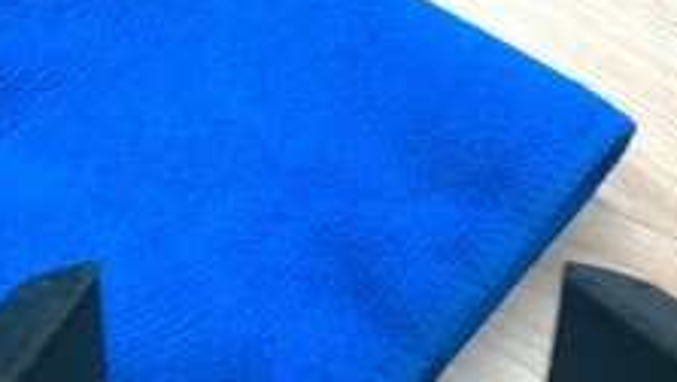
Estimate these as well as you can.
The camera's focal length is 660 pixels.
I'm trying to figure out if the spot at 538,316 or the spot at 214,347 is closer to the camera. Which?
The spot at 214,347
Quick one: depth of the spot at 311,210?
132 millimetres
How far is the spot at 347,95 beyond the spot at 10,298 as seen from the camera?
68 millimetres
